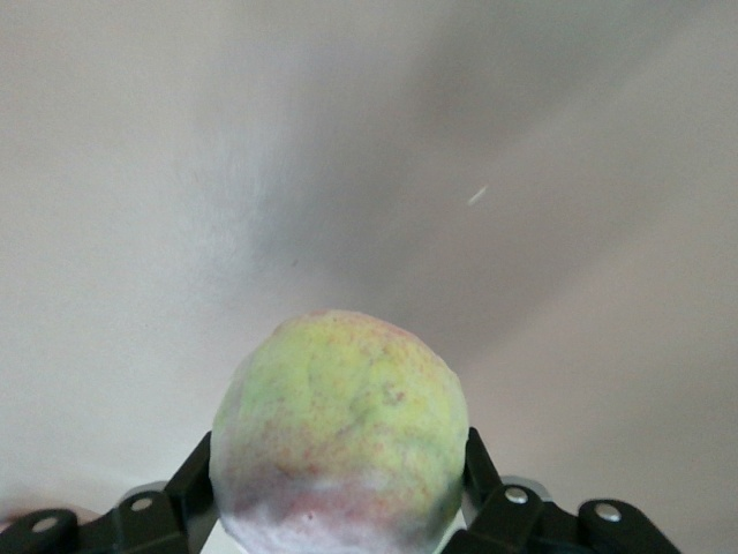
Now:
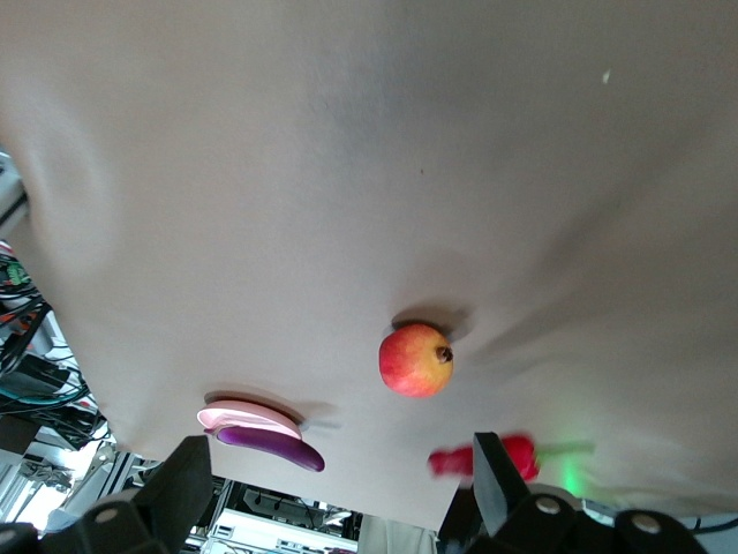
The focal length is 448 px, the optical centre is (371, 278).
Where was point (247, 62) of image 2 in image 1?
[105, 112]
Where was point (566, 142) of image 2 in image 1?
[440, 249]
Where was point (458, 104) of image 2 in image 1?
[336, 195]
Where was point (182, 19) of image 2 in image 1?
[28, 47]
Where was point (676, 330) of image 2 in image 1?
[537, 448]
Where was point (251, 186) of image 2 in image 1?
[93, 251]
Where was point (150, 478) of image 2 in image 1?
on the gripper
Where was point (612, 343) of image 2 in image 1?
hidden
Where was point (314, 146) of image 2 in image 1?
[175, 216]
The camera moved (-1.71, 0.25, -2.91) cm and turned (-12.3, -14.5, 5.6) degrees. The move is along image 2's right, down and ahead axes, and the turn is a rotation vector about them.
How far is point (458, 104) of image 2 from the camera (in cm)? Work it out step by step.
Match in image 1: (336, 195)
Lens distortion: small
Corrected for the turn = (336, 195) rotated by (12.3, 14.5, -5.6) degrees = (438, 86)
Disparity in x = 438 - 458 = -20 px
Pixels from centre = 438 - 371 = 67 px
Depth = (focal length * move right - pixels from centre * move ahead) / disparity = (448 * (-1.71) - 67 * (-2.91)) / (-20) = (-766.08 - (-194.97)) / (-20) = -571.11 / (-20) = 28.6 cm
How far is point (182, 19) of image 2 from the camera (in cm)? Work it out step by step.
Match in image 1: (28, 47)
Lens distortion: small
Corrected for the turn = (28, 47) rotated by (12.3, 14.5, -5.6) degrees = (129, -11)
Disparity in x = 129 - 182 = -53 px
Pixels from centre = 129 - 371 = -242 px
Depth = (focal length * move right - pixels from centre * move ahead) / disparity = (448 * (-1.71) - (-242) * (-2.91)) / (-53) = (-766.08 - 704.22) / (-53) = -1470.3 / (-53) = 27.7 cm
